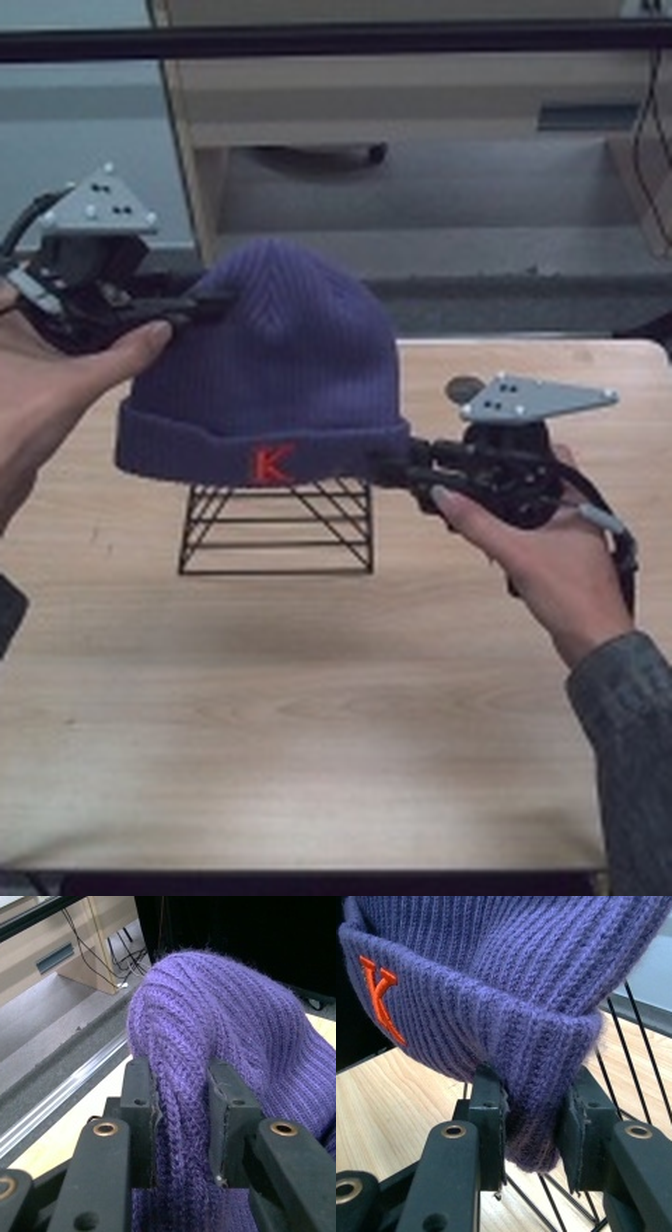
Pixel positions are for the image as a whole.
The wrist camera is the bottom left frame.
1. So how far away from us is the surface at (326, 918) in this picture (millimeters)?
1231 millimeters
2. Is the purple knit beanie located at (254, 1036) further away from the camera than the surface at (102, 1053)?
no
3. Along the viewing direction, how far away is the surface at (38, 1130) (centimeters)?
123.0 centimeters
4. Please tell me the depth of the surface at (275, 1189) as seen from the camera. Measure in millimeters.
64 millimeters
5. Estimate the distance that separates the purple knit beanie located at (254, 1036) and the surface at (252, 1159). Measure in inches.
2.9 inches
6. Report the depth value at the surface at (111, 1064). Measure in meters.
1.435 meters
